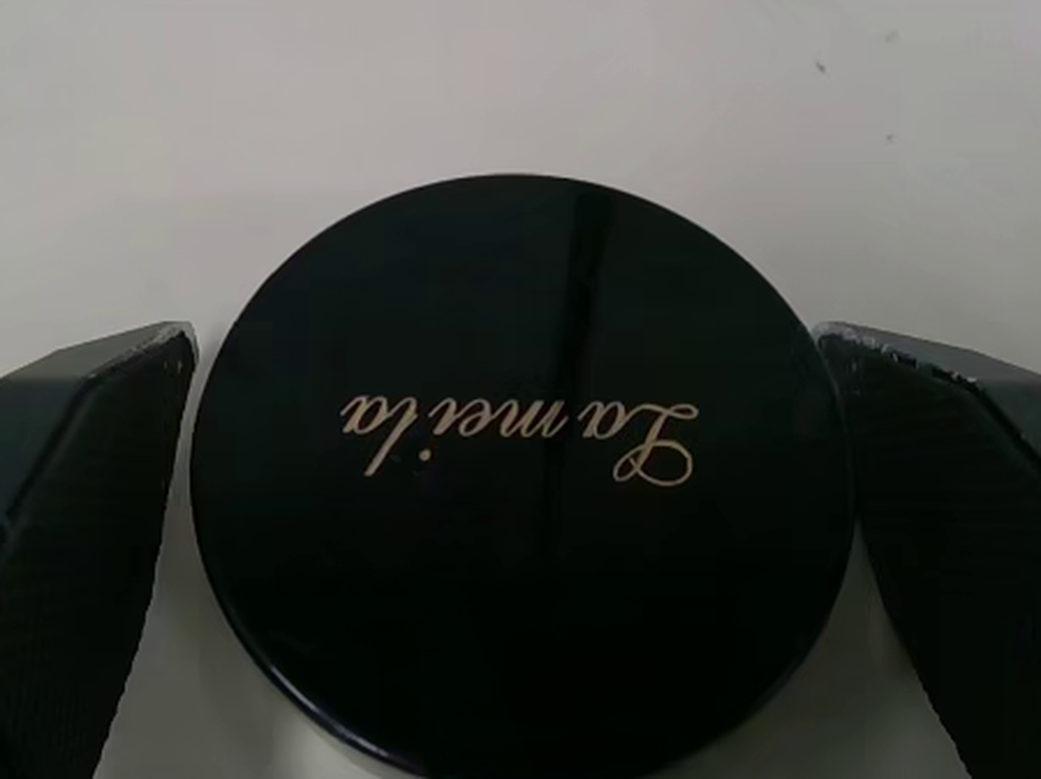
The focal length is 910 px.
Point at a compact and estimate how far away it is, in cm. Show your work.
Location: (521, 486)
Endpoints: (201, 538), (840, 432)
Apparent size = √((840 − 201)² + (538 − 432)²) = 648 px
True size ≈ 5.7 cm
Distance = focal length × true size ÷ apparent size = 910 × 5.7 ÷ 648 = 8.0 cm
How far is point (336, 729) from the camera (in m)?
0.069
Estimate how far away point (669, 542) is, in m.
0.076
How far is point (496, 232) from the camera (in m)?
0.086
